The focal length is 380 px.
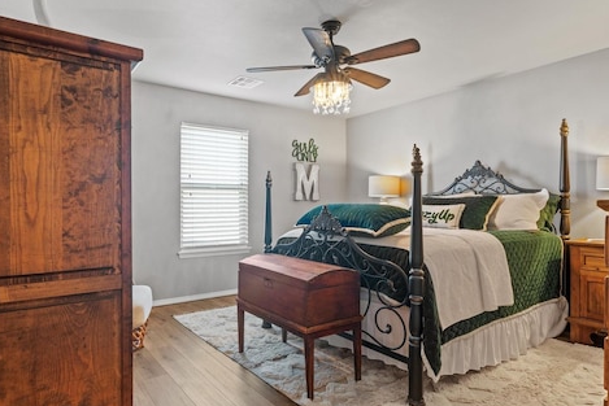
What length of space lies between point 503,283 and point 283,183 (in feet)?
10.4

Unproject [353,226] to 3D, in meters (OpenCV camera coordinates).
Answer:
(0.35, 0.17, 2.76)

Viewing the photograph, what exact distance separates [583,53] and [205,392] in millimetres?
4283

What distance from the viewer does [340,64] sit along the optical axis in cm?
272

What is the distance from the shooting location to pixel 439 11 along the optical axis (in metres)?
2.74

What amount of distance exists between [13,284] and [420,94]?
15.6ft

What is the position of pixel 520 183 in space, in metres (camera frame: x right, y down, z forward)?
(2.24, -0.20, 4.13)

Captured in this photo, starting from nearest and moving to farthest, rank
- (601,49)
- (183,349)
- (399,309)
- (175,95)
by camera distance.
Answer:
(399,309), (183,349), (601,49), (175,95)

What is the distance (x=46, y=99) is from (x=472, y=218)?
12.0 ft

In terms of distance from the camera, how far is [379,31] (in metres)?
2.99

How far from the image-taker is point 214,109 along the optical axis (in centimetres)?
465

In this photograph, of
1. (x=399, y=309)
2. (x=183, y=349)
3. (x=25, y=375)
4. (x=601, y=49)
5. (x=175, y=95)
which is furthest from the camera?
(x=175, y=95)

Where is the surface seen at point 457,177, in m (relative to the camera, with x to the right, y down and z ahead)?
(1.82, -0.31, 4.67)

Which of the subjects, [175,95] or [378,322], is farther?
[175,95]

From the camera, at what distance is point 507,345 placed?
283cm

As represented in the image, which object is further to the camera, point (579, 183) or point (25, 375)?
point (579, 183)

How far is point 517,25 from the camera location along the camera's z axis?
301cm

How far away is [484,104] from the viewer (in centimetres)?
442

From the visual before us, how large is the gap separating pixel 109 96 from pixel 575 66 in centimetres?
424

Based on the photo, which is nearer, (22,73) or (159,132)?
(22,73)

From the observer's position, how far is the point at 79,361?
37.0 inches

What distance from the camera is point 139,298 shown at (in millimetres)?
2830

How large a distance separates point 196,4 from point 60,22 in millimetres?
1102
